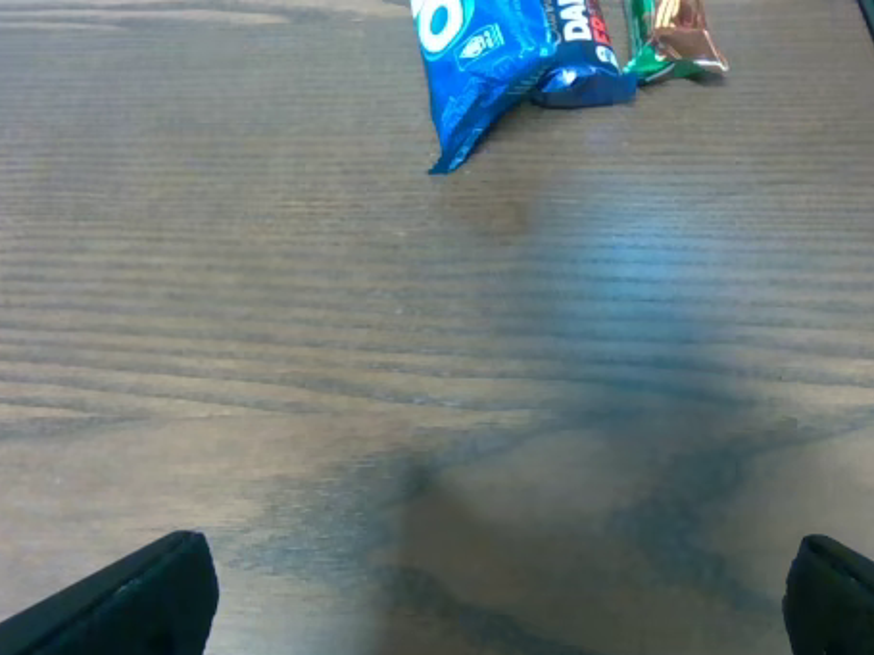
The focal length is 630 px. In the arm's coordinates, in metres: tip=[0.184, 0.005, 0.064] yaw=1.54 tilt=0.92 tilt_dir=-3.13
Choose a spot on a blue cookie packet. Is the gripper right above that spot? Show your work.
Blue cookie packet: pixel (486, 41)
Spot straight below the gripper: (504, 605)
Error right in the image: about -0.005 m
Error up in the image: about 0.161 m
Image right, in the arm's axes = (cos(yaw), sin(yaw)) = (cos(1.54), sin(1.54)) = (0.031, 1.000)
Image up, in the arm's axes = (-sin(yaw), cos(yaw)) = (-1.000, 0.031)
Move = error right * image right + error up * image up = -0.005 * (0.031, 1.000) + 0.161 * (-1.000, 0.031) = (-0.161, 0.000) m
New position = tip + move = (0.184, 0.005) + (-0.161, 0.000) = (0.023, 0.005) m
Distance to move = sqrt((-0.161)^2 + 0.000^2) = 0.161 m
Lined up (within 0.02 m)? 0.161 >= 0.02, so no
